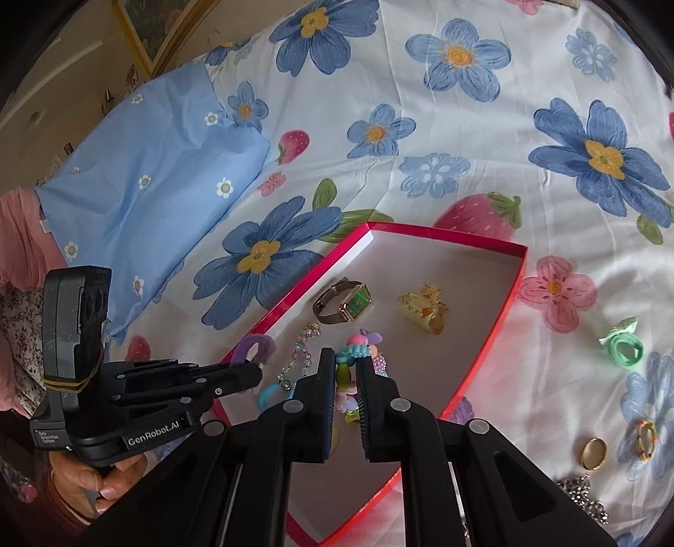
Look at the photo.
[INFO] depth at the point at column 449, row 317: 8 inches
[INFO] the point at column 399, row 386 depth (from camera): 7 inches
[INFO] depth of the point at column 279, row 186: 21 inches
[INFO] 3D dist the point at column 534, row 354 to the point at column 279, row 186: 22 inches
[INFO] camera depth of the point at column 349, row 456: 6 inches
